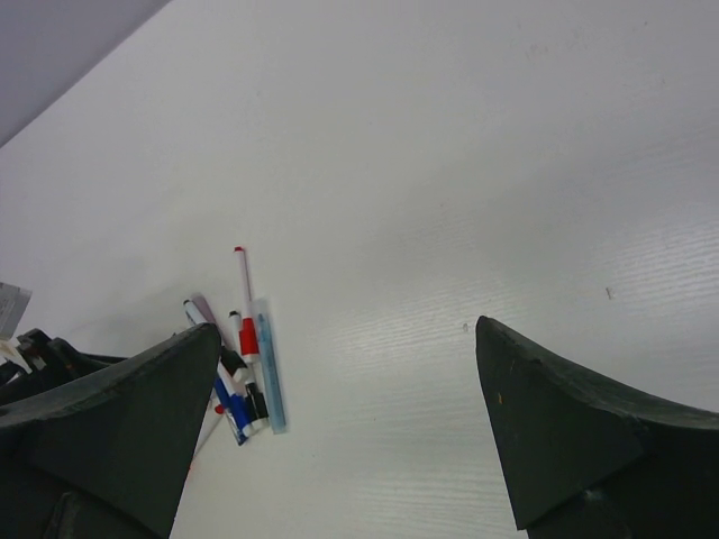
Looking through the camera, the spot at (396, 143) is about 34.6 cm away.
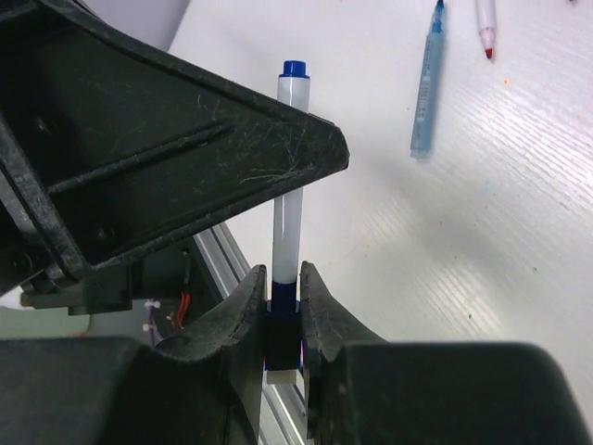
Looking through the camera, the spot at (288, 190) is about 11.2 cm away.
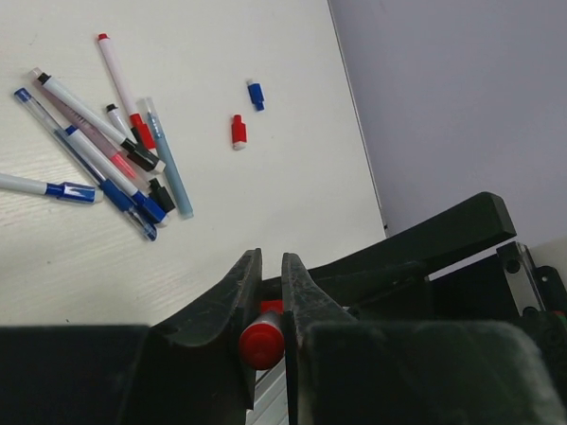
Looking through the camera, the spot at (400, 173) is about 76.5 cm away.
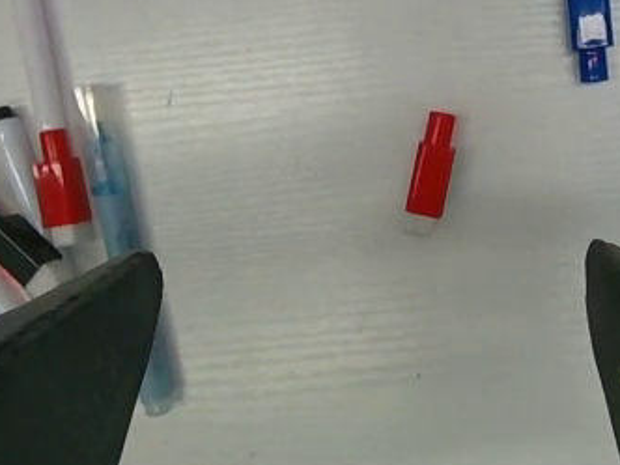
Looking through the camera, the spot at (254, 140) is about 25.4 cm away.
